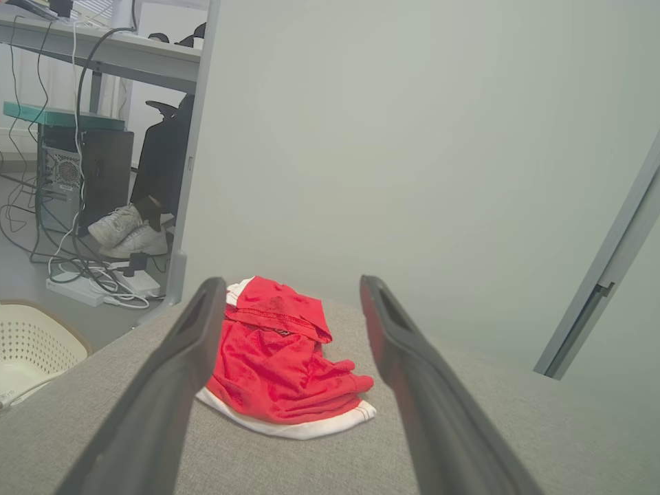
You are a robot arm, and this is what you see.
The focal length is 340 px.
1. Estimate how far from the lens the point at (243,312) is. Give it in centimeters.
37.5 centimeters
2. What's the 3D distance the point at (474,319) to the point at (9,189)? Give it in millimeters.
2165 millimeters
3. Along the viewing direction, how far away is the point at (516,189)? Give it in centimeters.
74.7 centimeters
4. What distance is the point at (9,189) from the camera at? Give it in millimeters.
1559 millimeters
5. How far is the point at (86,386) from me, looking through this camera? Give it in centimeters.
27.4 centimeters
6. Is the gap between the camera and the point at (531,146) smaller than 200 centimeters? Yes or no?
Yes
